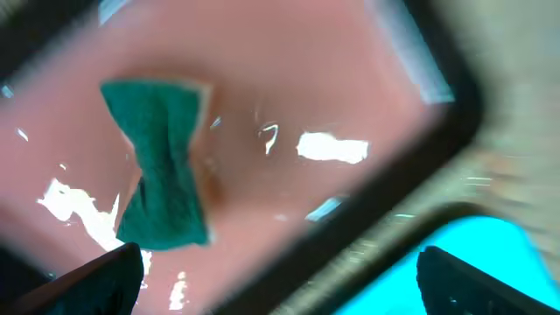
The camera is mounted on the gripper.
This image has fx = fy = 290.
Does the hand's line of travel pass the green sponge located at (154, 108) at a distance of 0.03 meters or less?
No.
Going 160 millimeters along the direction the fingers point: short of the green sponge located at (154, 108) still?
No.
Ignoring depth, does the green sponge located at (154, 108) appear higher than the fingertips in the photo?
Yes.
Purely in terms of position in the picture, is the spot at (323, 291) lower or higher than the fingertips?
Lower.
